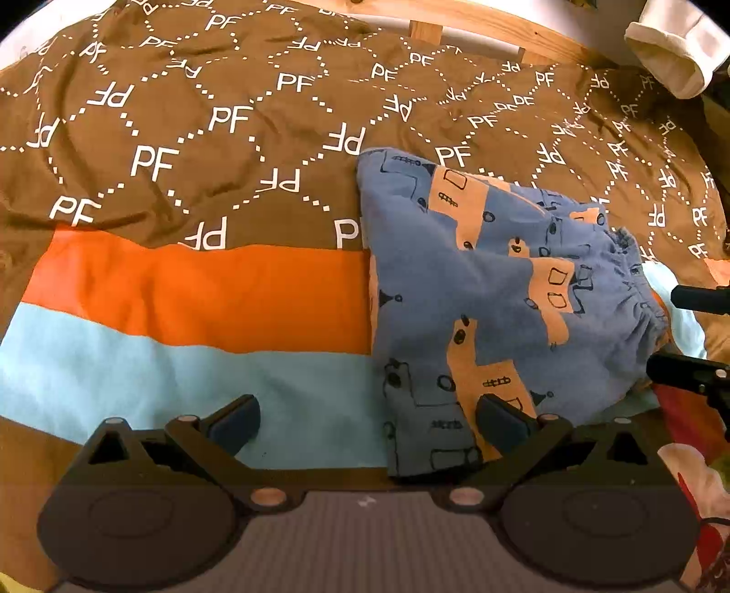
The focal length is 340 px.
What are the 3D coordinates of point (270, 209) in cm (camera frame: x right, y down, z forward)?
(-6.8, -7.4, 21.9)

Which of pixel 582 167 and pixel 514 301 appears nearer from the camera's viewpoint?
pixel 514 301

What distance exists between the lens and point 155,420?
0.129m

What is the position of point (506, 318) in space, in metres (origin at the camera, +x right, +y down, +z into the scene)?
(0.074, 0.000, 0.173)

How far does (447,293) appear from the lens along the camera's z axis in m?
0.173

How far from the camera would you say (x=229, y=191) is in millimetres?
220

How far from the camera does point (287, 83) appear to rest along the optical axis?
9.46 inches

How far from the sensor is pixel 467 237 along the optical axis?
21.1cm

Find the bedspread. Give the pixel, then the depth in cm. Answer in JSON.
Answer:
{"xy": [191, 151], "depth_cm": 20.0}

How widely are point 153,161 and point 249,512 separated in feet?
0.774

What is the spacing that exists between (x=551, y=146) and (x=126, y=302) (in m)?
0.382

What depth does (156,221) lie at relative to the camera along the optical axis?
0.185 metres

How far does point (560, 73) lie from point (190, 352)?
0.579 metres

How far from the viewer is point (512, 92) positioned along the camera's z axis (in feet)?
1.198

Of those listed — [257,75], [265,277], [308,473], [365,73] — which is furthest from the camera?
[365,73]

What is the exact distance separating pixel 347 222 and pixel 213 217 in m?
0.093

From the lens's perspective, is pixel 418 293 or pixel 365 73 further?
pixel 365 73

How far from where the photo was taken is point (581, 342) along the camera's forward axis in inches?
6.84
